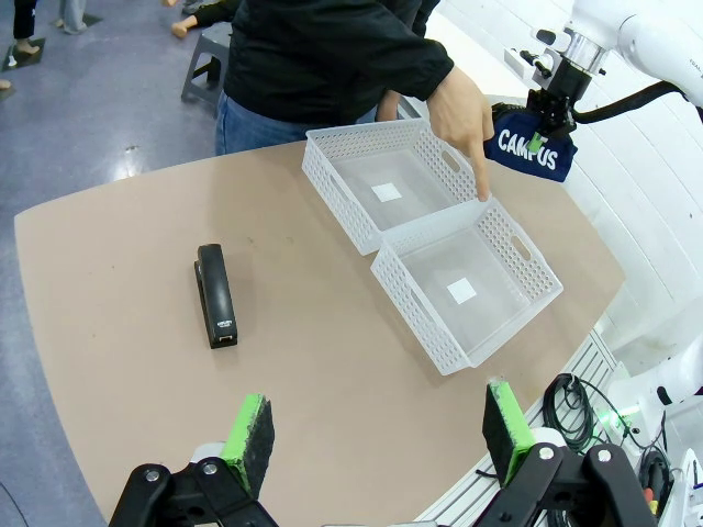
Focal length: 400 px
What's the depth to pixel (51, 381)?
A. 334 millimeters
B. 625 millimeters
A.
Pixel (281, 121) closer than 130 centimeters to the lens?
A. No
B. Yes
B.
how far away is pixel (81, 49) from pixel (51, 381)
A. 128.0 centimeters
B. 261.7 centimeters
B.
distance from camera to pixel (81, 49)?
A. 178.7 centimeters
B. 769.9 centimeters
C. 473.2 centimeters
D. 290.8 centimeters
A.
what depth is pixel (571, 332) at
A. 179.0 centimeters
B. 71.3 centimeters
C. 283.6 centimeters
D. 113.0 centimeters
B.
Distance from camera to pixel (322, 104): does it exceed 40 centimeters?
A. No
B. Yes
B.
